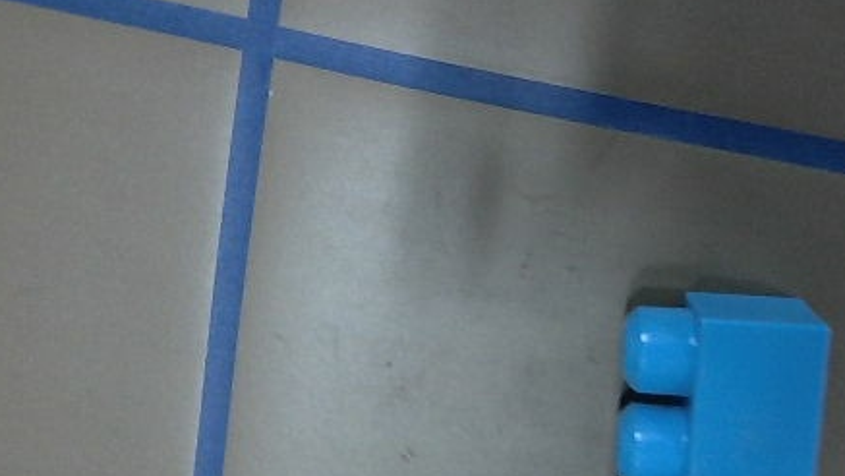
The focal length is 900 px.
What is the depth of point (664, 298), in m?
0.275
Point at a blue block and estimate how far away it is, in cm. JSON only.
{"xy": [735, 453], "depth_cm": 25.1}
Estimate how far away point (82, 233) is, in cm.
28.2
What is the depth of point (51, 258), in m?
0.284
